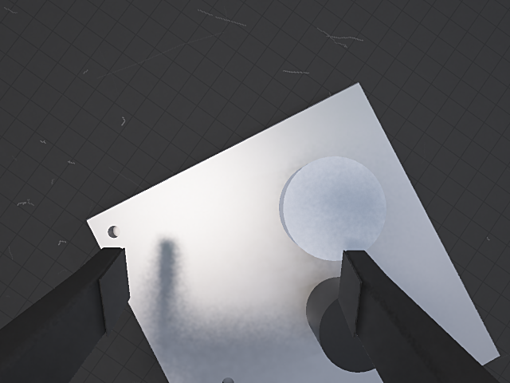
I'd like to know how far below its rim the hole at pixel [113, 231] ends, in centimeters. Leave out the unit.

0.8

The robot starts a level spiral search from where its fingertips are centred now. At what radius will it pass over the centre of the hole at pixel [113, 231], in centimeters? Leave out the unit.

6.6

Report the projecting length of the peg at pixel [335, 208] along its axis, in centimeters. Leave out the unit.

1.9

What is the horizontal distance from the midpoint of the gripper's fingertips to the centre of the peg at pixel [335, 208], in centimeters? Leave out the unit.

5.4

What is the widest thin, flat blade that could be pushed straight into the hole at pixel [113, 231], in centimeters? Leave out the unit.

0.6

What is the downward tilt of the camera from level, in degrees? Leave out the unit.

87

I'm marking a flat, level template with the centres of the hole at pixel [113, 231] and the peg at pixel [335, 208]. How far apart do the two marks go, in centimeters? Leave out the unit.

11.3

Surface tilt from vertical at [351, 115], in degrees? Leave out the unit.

90

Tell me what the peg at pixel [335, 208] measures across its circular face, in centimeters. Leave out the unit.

5.1

